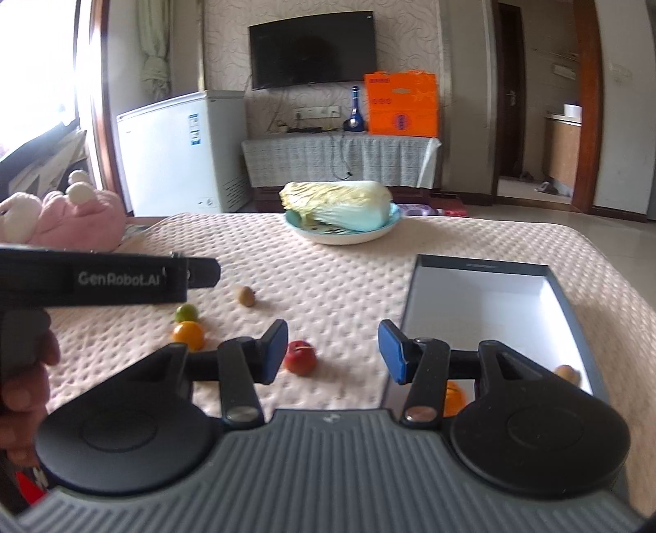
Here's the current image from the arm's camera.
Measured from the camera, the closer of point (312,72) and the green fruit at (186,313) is the green fruit at (186,313).
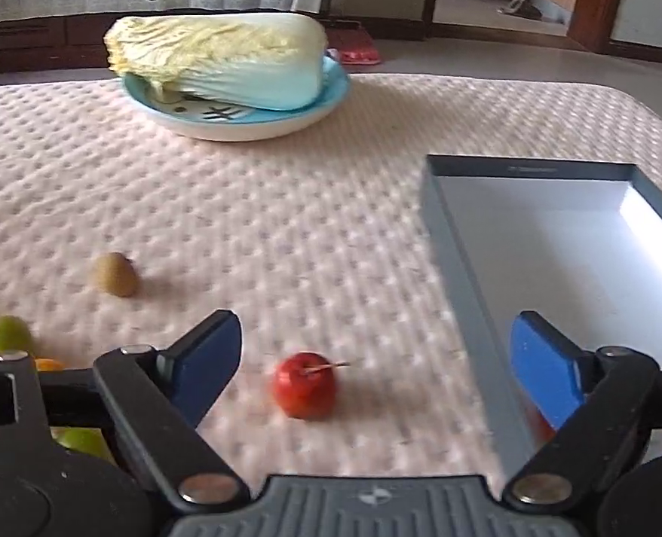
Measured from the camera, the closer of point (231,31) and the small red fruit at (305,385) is the small red fruit at (305,385).
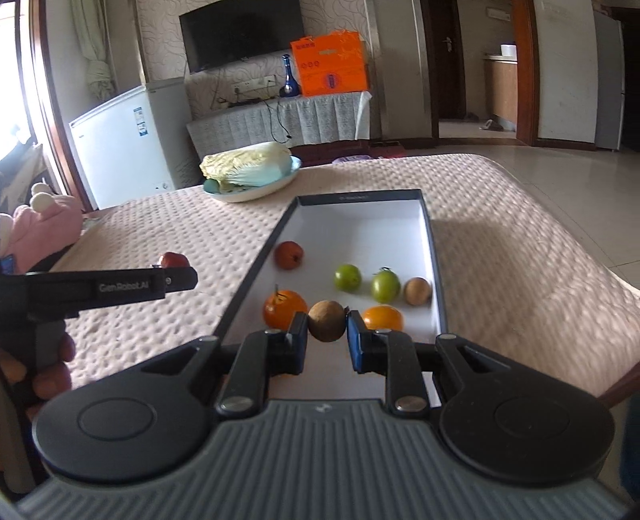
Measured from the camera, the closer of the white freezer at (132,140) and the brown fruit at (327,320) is the brown fruit.
